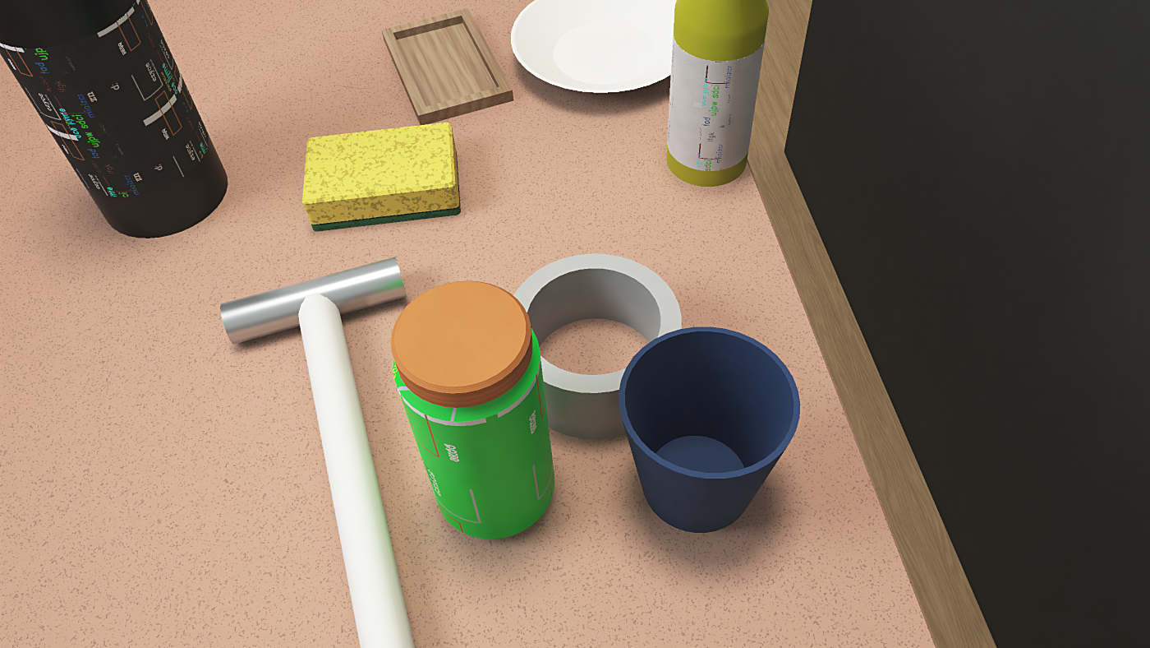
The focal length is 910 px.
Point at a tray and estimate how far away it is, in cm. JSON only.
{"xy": [446, 67], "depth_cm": 73.2}
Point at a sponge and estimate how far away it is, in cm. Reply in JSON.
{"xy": [381, 177], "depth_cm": 61.8}
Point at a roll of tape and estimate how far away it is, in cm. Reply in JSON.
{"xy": [591, 298], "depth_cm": 55.9}
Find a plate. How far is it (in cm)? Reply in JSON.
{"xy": [595, 43], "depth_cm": 74.2}
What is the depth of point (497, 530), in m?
0.47
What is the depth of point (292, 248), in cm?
62.1
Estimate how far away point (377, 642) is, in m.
0.43
